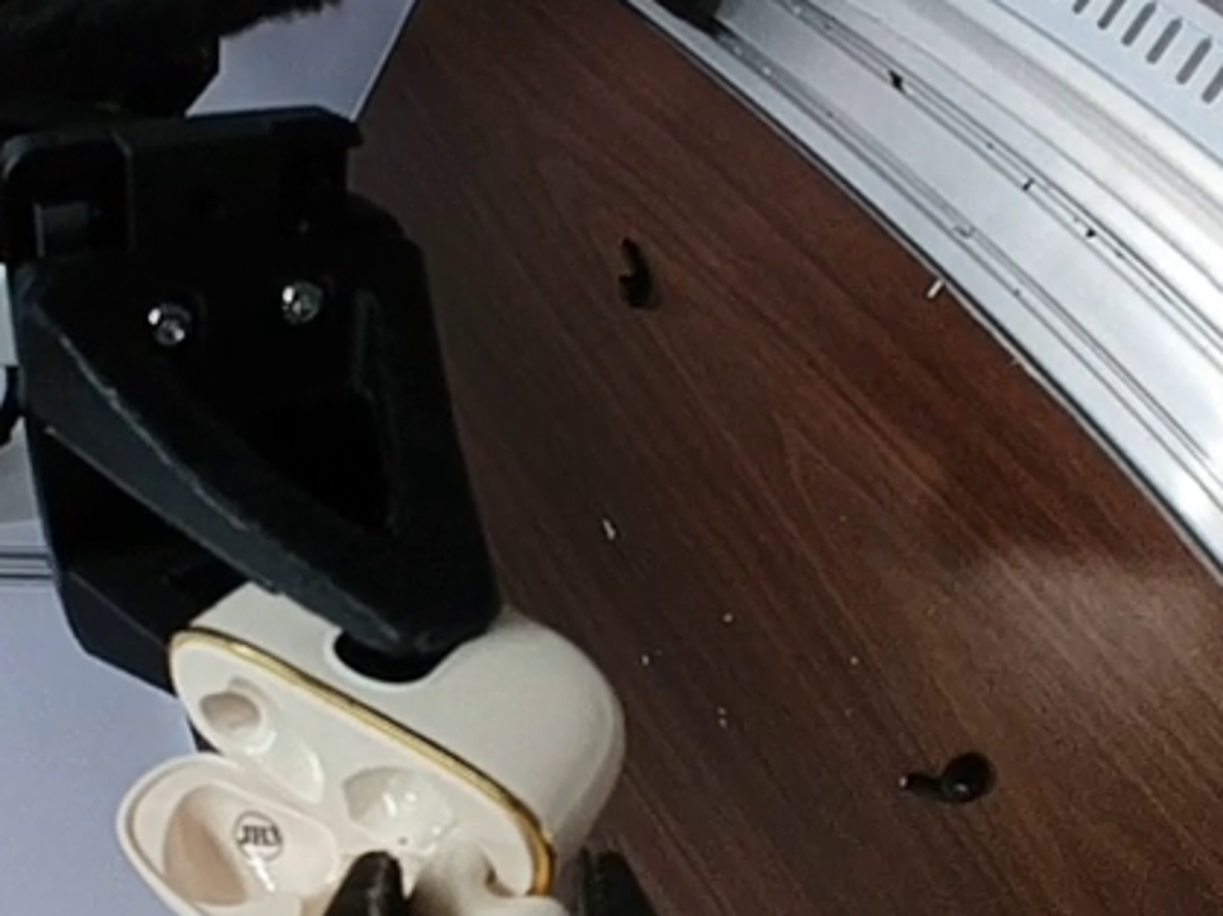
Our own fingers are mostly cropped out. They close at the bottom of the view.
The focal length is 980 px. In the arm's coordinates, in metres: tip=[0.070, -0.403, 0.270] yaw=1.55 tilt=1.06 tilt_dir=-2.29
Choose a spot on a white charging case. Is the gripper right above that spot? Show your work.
White charging case: pixel (331, 765)
Going straight down, the gripper lands at: (488, 897)
Error right in the image ~ -0.016 m
Error up in the image ~ 0.013 m
Image right, in the arm's axes = (cos(yaw), sin(yaw)) = (cos(1.55), sin(1.55)) = (0.021, 1.000)
Image up, in the arm's axes = (-sin(yaw), cos(yaw)) = (-1.000, 0.021)
Move = error right * image right + error up * image up = -0.016 * (0.021, 1.000) + 0.013 * (-1.000, 0.021) = (-0.013, -0.016) m
Target = tip + move = (0.070, -0.403) + (-0.013, -0.016) = (0.057, -0.419) m
Distance to move = sqrt((-0.013)**2 + (-0.016)**2) = 0.021 m
Lined up (within 0.02 m)? 0.021 >= 0.02, so no
